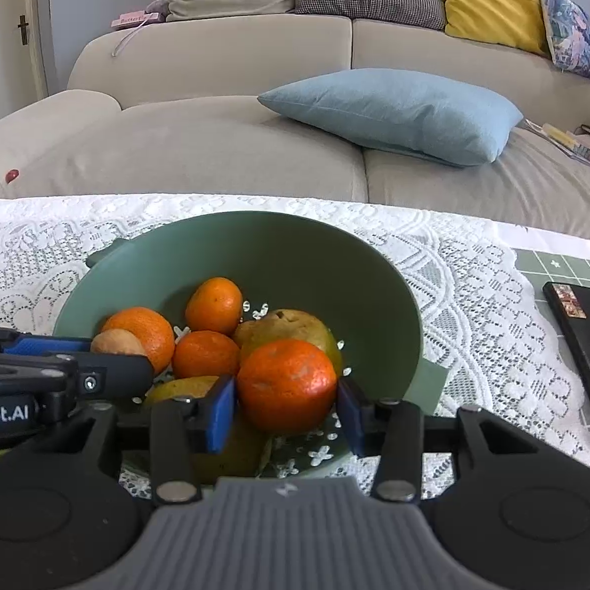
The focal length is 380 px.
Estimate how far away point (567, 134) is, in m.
0.756
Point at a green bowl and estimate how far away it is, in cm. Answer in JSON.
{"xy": [286, 261], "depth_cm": 27.1}
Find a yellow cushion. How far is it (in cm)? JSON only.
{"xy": [493, 6], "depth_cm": 78.9}
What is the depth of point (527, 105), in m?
0.919
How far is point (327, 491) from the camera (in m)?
0.054
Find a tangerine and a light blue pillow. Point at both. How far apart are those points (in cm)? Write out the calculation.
Tangerine: at (288, 378), depth ≈ 13.2 cm
Light blue pillow: at (405, 112), depth ≈ 53.6 cm
Gap across the image ≈ 37.7 cm
Depth gap = 53.6 - 13.2 = 40.4 cm
Straight-line distance = √(gap across the image² + depth gap²) = √(37.7² + 40.4²) = 55.3 cm
